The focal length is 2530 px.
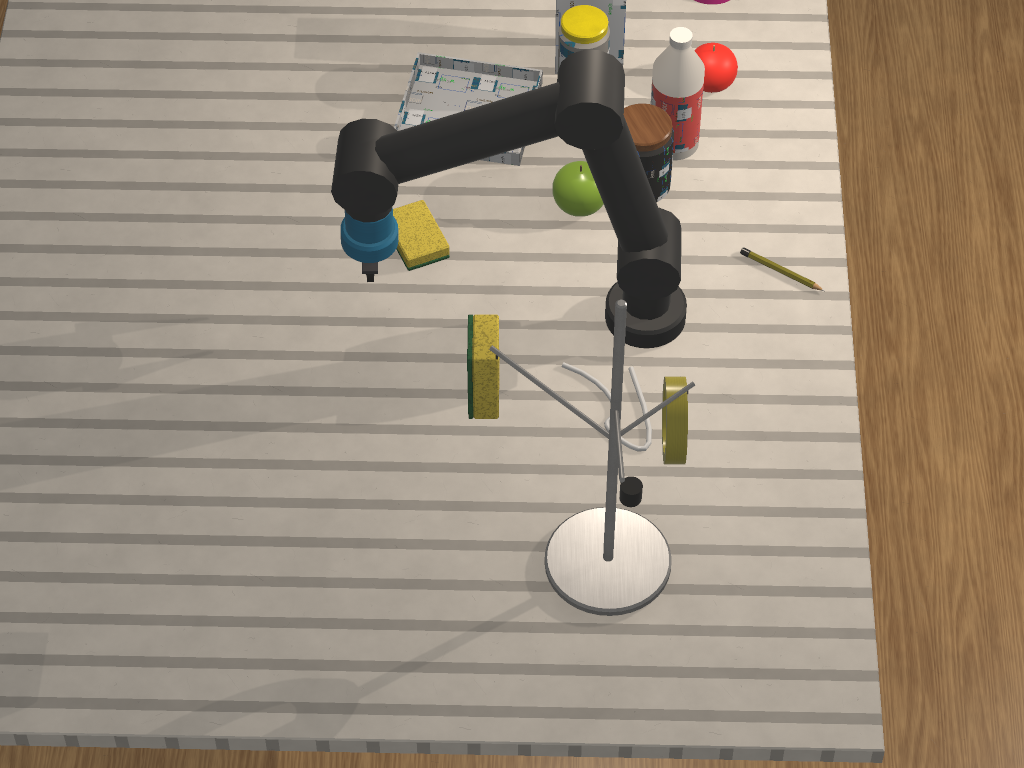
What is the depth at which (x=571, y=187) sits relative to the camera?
11.061 feet

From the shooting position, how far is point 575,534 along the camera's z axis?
3083 millimetres

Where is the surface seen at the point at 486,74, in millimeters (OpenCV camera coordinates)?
(-36, -438, 3585)

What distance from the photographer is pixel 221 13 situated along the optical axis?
12.029ft

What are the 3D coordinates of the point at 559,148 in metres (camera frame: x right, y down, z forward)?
(0.066, -0.325, 3.500)

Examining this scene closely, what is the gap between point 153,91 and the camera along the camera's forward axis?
140.51 inches

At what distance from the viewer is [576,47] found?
3.441 m

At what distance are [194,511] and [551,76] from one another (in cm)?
87.6

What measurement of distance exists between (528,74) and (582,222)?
0.276 m

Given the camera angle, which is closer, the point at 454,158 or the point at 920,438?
the point at 454,158

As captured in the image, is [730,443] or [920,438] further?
[920,438]

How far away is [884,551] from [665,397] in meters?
1.042

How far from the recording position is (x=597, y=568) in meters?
3.052

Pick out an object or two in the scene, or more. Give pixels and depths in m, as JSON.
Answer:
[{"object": "sponge", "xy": [483, 366], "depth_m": 2.887}]

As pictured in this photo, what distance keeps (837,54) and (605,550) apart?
1.776 m

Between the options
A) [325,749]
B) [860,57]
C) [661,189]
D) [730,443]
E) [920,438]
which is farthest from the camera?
[860,57]

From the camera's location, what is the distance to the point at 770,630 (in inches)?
118.64

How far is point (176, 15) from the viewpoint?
3664 millimetres
